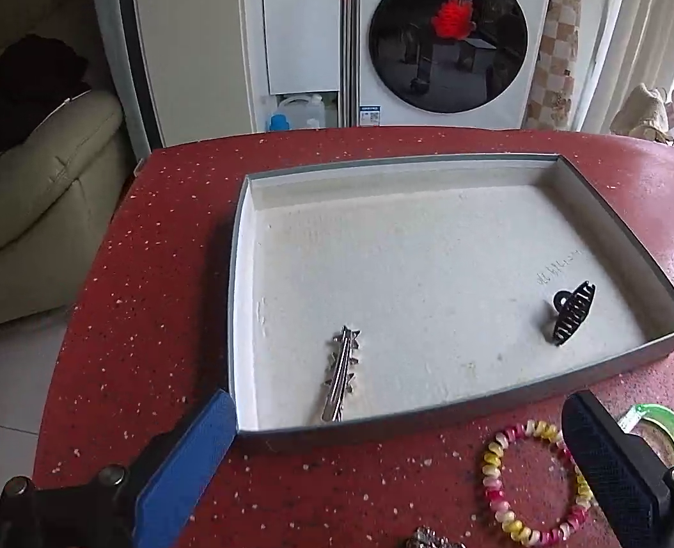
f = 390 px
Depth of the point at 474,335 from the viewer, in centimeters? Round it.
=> Approx. 23 centimeters
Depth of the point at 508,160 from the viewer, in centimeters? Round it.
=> Approx. 32 centimeters
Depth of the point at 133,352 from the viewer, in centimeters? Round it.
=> Approx. 24 centimeters
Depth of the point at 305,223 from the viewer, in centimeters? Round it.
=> Approx. 32 centimeters
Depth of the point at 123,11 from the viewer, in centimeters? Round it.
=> Approx. 68 centimeters
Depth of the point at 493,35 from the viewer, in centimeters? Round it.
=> Approx. 98 centimeters
